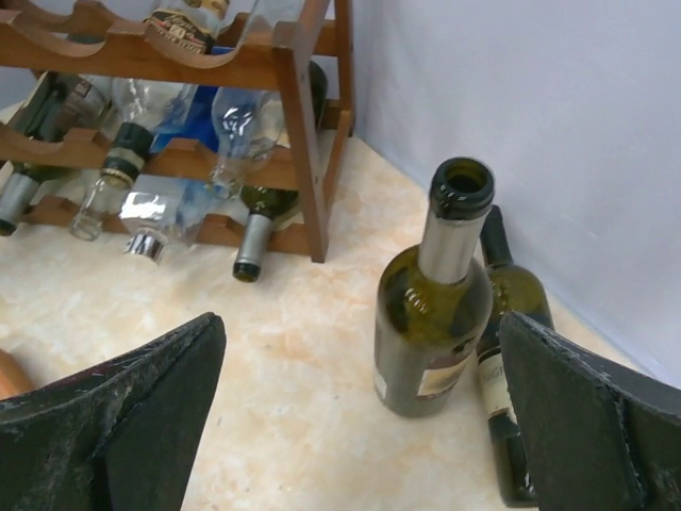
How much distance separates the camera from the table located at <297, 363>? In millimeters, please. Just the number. 463
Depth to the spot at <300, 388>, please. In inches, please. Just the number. 17.7
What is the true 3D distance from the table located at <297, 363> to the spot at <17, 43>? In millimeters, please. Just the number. 343
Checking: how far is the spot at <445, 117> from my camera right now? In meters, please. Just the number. 0.503
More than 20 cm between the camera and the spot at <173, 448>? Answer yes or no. no
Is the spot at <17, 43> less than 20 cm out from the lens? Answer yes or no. no
